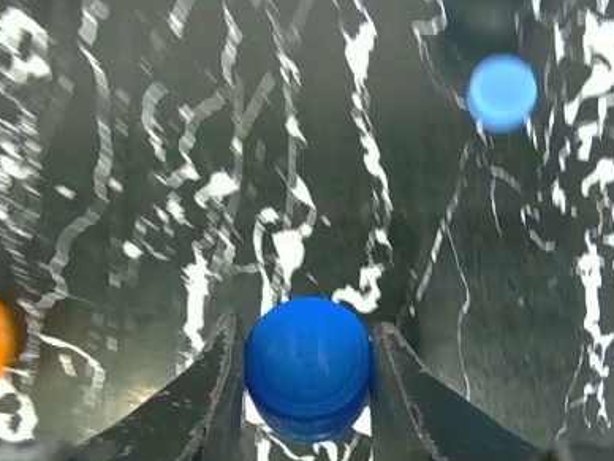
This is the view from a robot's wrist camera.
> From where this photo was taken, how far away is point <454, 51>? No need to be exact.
32 cm
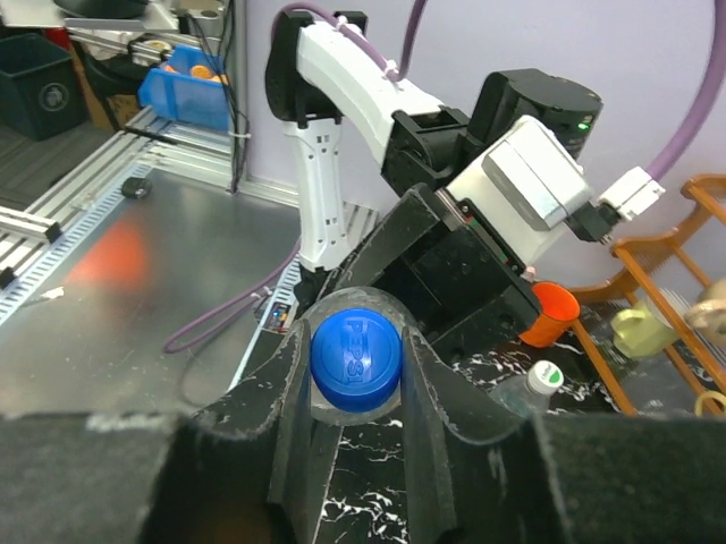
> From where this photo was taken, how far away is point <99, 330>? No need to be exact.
65 cm
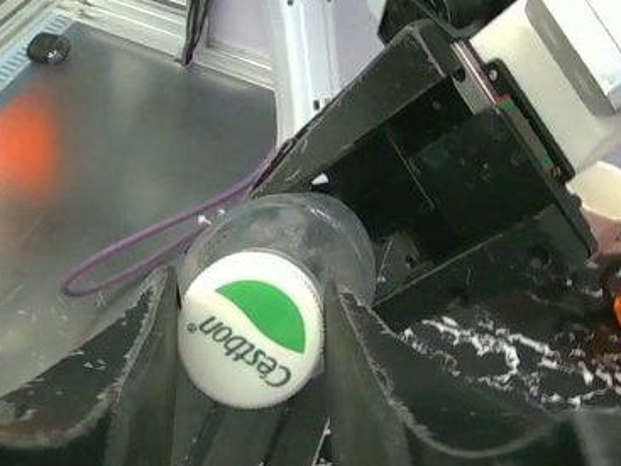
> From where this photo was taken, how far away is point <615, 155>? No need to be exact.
83 cm
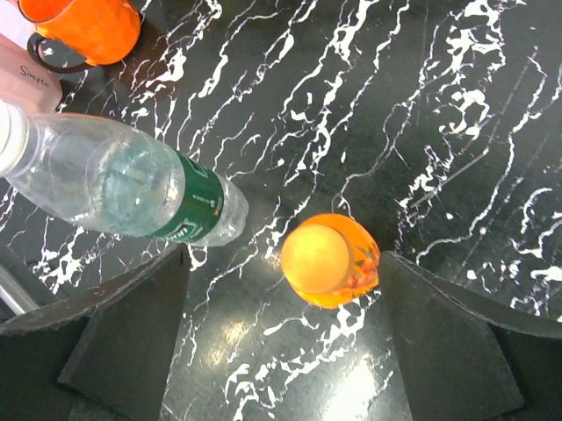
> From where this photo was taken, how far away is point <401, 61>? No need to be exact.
31 cm
